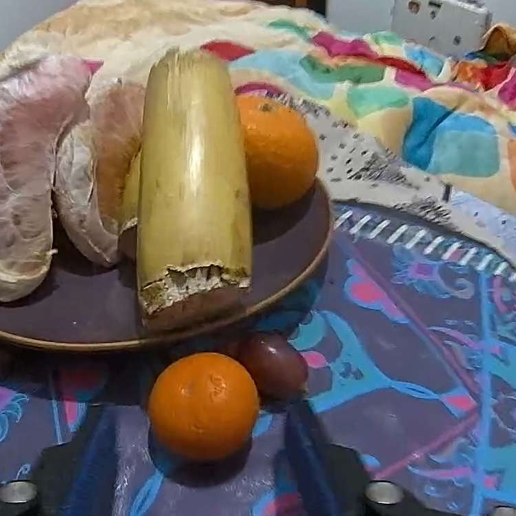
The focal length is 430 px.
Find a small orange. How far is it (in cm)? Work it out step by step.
Position in the image: (203, 403)
Edges: (183, 456), (223, 355)
Span in the image = sqrt((223 - 183)^2 + (456 - 355)^2) = 109 px
Physical span: about 3.2 cm
Distance from the camera = focal length * physical span / span in the image = 430 * 3.2 / 109 = 12.6 cm
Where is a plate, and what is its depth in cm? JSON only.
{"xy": [84, 307], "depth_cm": 16.7}
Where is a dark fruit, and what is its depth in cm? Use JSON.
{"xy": [276, 366], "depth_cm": 13.8}
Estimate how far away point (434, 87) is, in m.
0.45
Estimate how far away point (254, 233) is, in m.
0.20
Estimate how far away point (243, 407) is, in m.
0.12
